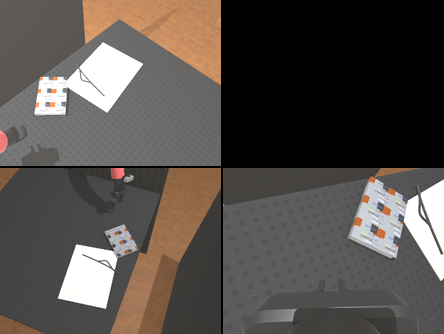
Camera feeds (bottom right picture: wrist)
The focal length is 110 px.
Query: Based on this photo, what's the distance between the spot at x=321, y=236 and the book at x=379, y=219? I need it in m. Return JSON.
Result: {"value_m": 0.156}
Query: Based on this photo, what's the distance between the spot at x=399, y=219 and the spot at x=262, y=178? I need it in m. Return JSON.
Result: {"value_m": 0.652}
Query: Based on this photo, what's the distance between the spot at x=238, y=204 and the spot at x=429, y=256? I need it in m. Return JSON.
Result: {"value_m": 0.495}
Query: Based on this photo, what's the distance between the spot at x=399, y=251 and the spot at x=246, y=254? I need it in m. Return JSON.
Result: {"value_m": 0.354}
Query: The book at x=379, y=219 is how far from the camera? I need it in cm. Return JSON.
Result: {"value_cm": 28.3}
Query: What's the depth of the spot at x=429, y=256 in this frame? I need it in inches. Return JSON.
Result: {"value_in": 13.1}
